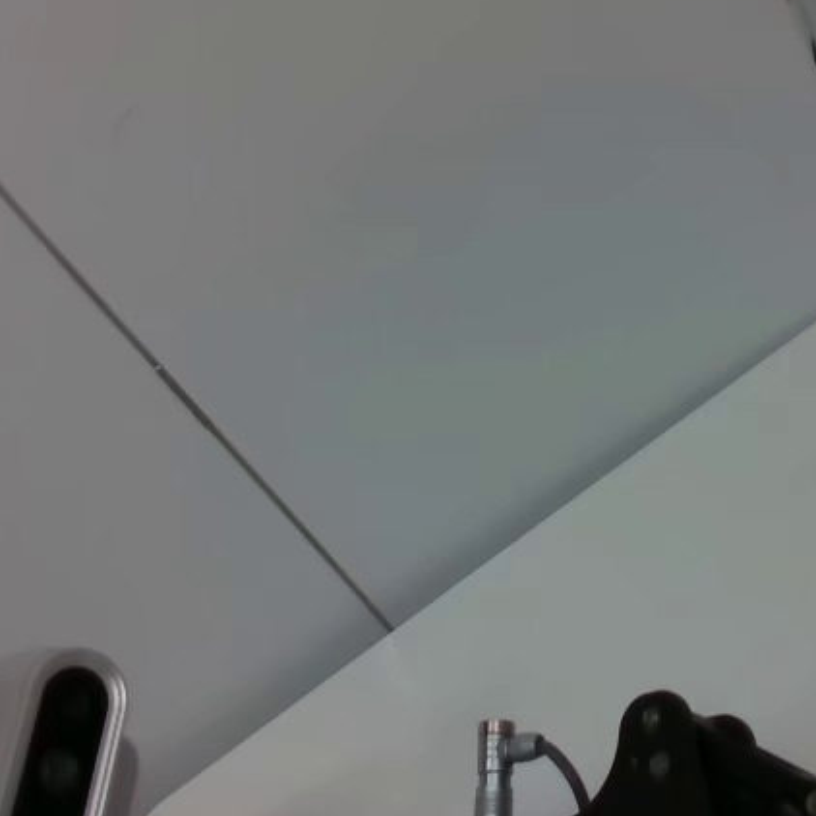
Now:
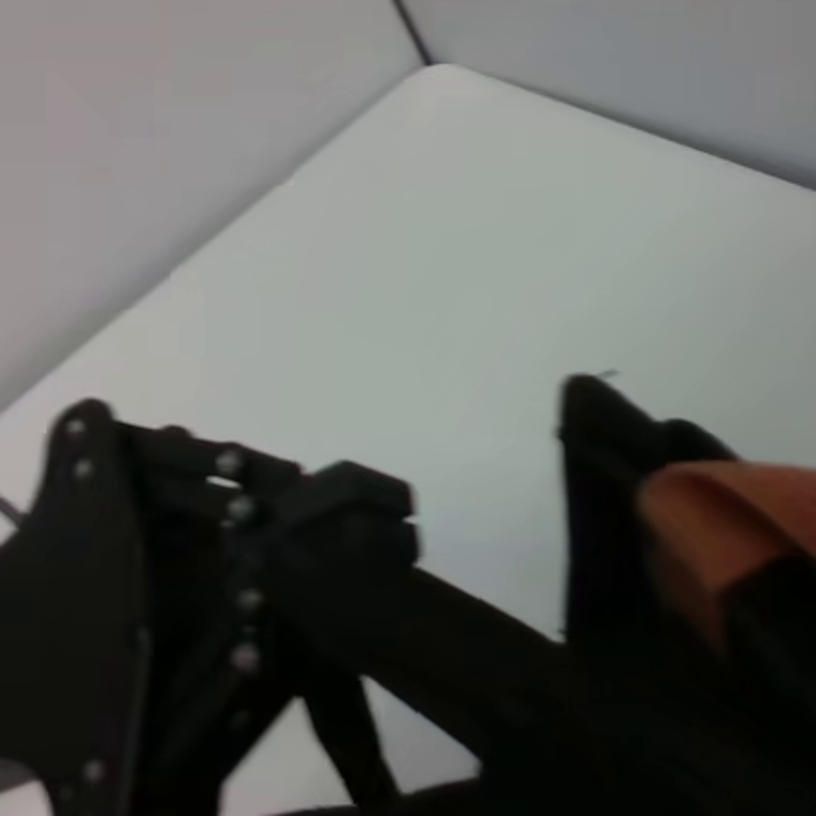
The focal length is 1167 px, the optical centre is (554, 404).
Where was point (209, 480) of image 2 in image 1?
[787, 807]
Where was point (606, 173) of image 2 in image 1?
out of view
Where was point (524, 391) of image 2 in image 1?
out of view
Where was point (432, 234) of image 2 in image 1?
out of view
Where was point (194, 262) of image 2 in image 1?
[656, 442]
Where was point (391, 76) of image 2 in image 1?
out of view
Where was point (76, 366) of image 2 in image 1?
[541, 531]
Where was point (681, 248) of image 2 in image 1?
out of view
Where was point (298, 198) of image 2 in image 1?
[762, 388]
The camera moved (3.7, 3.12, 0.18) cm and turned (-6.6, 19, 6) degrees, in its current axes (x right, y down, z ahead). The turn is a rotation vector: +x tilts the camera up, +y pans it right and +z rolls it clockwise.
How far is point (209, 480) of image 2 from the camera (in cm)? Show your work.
In image 1: (787, 807)
Lens distortion: small
Without the rotation = (787, 807) rotated by (6.6, -19, -6) degrees = (427, 651)
Parallax in x = 427 - 209 = 218 px
Pixels from centre = 427 - 554 = -127 px
Depth = (focal length · move right - pixels from centre · move ahead) / parallax = (1167 · 3.7 - (-127) · 0.18) / 218 = (4317.9 - (-22.86)) / 218 = 4340.76 / 218 = 19.9 cm
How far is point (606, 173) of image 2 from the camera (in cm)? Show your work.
In image 1: out of view, so can't triangulate
Depth by eye ≈ 60.5 cm
